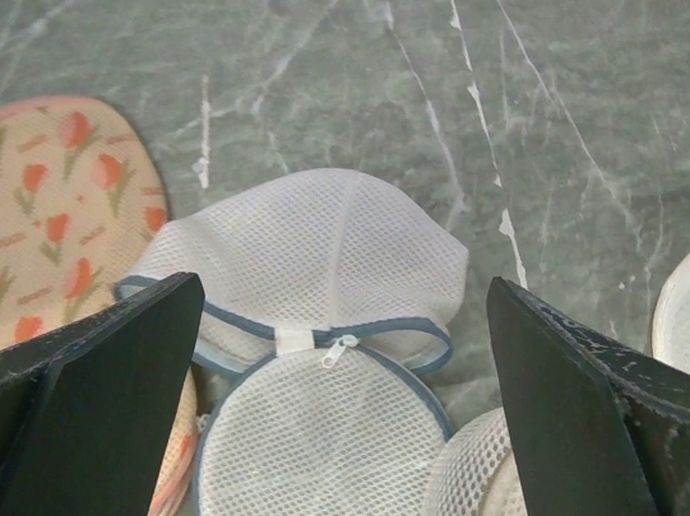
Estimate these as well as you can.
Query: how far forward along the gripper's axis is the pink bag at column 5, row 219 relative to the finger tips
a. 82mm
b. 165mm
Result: b
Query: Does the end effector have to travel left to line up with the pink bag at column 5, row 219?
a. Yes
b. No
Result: a
